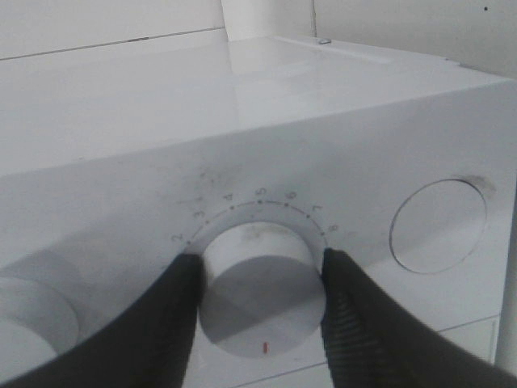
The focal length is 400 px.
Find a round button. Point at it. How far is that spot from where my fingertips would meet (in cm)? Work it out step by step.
Where the fingertips would meet: pixel (259, 283), depth ≈ 12.0 cm
Round button: pixel (439, 224), depth ≈ 13.5 cm
Ahead = object depth - fingertip depth = 13.5 - 12.0 = 1.5 cm
Right of the fingertips ≈ 6.0 cm
Down from the fingertips ≈ -1.6 cm
Straight-line distance = √(ahead² + right² + down²) = √(1.5² + 6.0² + (-1.6)²) = 6.4 cm
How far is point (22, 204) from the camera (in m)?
0.11
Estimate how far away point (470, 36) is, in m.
0.17
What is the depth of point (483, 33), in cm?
16.1
